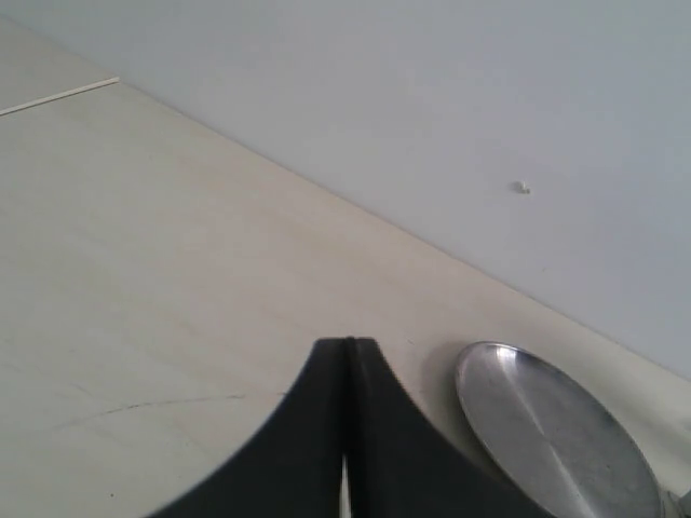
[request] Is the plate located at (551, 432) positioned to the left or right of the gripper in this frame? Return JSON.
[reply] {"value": "right"}
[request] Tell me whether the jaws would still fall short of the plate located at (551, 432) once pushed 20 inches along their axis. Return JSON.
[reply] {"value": false}
